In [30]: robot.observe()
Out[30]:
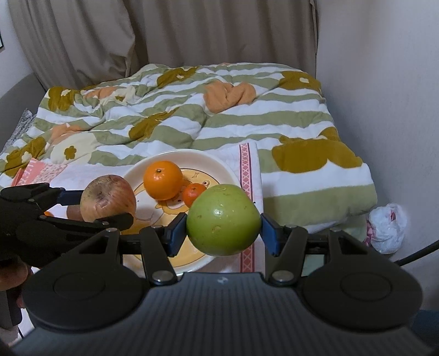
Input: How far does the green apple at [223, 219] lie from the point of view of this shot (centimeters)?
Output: 11.8 centimetres
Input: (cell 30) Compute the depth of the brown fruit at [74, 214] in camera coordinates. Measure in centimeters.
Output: 26.3 centimetres
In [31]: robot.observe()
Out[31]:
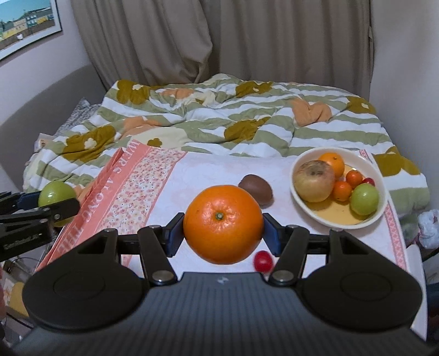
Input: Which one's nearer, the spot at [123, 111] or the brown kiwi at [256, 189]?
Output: the brown kiwi at [256, 189]
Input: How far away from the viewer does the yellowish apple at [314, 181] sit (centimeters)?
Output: 30.3 centimetres
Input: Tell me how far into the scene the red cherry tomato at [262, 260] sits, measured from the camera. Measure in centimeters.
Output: 26.2 centimetres
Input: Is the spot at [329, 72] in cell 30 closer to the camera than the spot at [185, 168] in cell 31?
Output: no
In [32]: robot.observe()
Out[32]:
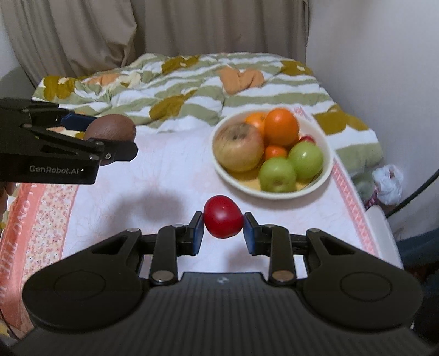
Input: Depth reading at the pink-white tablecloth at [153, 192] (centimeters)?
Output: 30.7 centimetres
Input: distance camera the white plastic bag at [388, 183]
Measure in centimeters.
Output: 58.6 centimetres
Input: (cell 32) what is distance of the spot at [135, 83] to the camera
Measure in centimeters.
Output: 94.6 centimetres
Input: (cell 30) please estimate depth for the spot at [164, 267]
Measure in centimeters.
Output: 6.3 centimetres
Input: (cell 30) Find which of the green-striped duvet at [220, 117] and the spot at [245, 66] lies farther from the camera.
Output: the spot at [245, 66]
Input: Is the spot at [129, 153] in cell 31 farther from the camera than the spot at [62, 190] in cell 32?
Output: yes
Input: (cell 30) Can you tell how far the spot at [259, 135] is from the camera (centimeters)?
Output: 63.7 centimetres
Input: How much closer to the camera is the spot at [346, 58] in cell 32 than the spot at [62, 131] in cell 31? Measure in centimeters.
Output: 25.7 centimetres
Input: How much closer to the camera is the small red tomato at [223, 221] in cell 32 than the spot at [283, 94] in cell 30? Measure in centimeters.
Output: 66.2 centimetres
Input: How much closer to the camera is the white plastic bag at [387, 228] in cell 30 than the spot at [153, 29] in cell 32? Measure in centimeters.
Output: 61.9 centimetres
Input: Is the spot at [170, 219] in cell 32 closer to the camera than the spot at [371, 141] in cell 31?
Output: yes
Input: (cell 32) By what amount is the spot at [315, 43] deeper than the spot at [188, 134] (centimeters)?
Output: 60.3 centimetres
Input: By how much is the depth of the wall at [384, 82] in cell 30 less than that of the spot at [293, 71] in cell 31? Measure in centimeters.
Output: 80.8 centimetres
